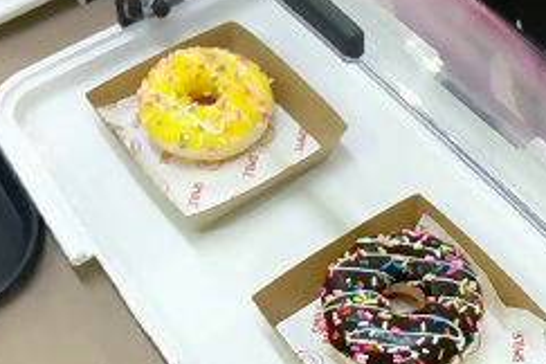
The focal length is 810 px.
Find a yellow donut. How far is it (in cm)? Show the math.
Location: (205, 102)
Edges: (140, 104), (273, 104)
Size in pixels = 273 - 140 = 133 px
Actual size ≈ 8.9 cm
Depth = focal length · actual size / size in pixels = 810 · 8.9 / 133 = 54.2 cm
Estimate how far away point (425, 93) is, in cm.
34.9
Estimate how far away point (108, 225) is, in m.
0.518
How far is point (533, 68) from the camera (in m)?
0.369
